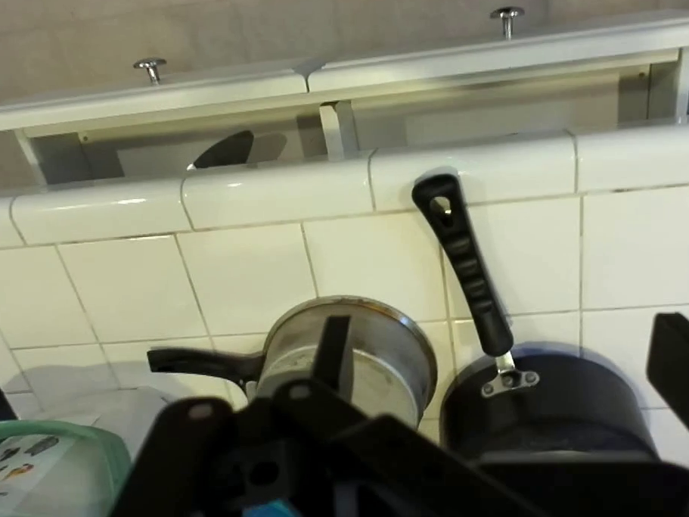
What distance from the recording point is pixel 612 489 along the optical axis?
0.08 metres

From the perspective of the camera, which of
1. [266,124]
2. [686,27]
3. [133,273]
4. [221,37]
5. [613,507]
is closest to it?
[613,507]

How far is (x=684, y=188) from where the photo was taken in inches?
15.50

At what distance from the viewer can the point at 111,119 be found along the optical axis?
546 mm

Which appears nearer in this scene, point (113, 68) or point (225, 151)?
point (225, 151)

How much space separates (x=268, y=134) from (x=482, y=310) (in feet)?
0.95

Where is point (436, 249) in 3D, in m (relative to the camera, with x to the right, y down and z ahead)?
(0.075, -0.007, 0.446)

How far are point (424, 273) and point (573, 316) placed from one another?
5.27 inches

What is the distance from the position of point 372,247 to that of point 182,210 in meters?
0.16

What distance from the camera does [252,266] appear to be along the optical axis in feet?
1.60

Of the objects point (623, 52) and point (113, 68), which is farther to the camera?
point (113, 68)

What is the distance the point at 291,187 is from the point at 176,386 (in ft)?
0.83

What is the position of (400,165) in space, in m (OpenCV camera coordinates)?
(0.044, -0.072, 0.427)

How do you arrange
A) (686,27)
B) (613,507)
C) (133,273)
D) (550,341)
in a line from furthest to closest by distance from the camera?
(133,273) → (550,341) → (686,27) → (613,507)

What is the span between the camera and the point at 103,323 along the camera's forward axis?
0.55 m

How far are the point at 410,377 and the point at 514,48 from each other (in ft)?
0.90

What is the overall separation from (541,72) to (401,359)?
10.63 inches

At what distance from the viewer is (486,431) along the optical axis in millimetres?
427

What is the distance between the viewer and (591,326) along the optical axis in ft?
1.50

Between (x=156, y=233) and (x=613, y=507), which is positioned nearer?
(x=613, y=507)

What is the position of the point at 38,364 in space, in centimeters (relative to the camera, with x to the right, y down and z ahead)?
(-30.3, 10.6, 58.7)

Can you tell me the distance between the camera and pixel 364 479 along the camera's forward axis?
8.9 cm

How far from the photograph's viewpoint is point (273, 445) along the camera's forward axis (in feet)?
0.37
